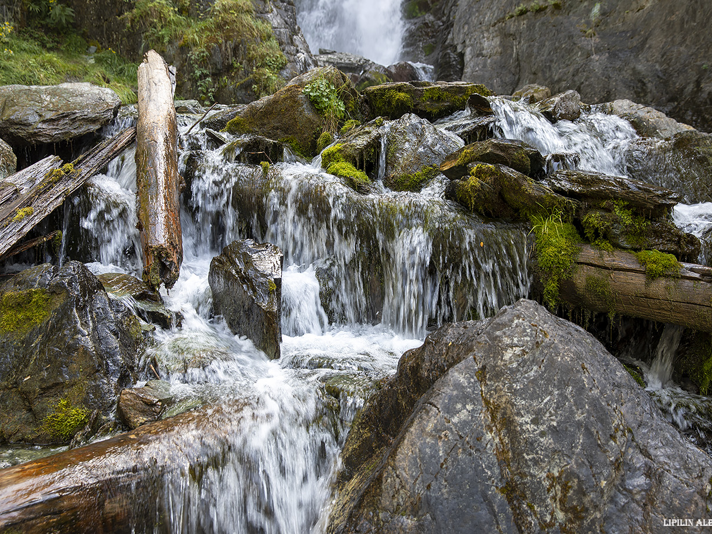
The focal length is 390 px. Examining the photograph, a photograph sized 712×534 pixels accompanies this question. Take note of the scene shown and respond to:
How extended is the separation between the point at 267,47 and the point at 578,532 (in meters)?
14.6

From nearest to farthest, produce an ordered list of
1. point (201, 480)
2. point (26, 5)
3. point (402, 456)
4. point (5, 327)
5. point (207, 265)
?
point (402, 456), point (201, 480), point (5, 327), point (207, 265), point (26, 5)

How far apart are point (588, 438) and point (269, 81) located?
513 inches

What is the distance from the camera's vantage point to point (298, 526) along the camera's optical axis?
2.59m

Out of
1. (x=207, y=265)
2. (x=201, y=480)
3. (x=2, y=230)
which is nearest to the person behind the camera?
(x=201, y=480)

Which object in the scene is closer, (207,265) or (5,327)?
(5,327)

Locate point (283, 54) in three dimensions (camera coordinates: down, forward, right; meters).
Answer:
(-7.26, 13.45, -2.47)

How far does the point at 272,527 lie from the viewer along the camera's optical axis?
8.53ft

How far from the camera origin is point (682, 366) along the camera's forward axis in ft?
14.3

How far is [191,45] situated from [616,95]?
1273 cm

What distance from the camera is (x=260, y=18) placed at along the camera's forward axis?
14134mm

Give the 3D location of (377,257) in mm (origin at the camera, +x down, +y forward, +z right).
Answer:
(-128, 5376, 294)

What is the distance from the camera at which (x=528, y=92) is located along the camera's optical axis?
11.7 meters

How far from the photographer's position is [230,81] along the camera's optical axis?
12671mm

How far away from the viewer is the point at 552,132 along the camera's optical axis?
8314 millimetres

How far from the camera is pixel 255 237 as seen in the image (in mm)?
6224

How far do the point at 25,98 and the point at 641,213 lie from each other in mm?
9568

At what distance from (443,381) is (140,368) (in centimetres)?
285

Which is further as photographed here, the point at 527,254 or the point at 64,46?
the point at 64,46

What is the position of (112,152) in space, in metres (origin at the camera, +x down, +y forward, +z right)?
(-1.86, 6.40, -3.97)

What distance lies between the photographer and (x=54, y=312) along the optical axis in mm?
3296

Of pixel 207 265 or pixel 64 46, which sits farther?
pixel 64 46

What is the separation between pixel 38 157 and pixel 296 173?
472cm
